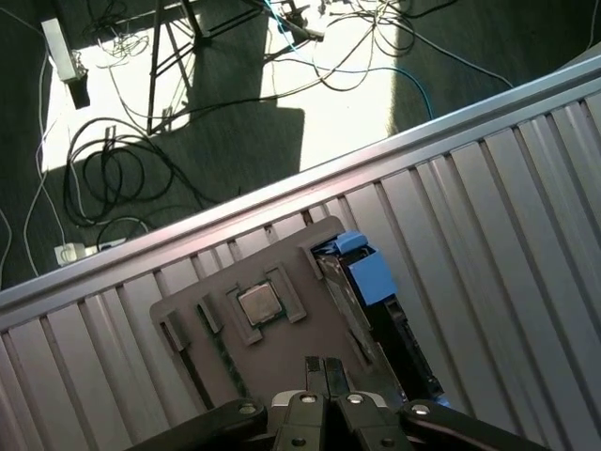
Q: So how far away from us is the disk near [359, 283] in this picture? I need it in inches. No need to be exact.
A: 9 inches
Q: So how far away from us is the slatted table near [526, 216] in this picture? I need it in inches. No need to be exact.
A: 15 inches
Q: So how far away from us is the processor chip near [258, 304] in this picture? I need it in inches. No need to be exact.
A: 14 inches
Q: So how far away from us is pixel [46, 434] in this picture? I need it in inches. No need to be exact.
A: 14 inches
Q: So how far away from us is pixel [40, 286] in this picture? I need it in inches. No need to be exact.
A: 14 inches
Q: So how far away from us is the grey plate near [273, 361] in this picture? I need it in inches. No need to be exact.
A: 14 inches
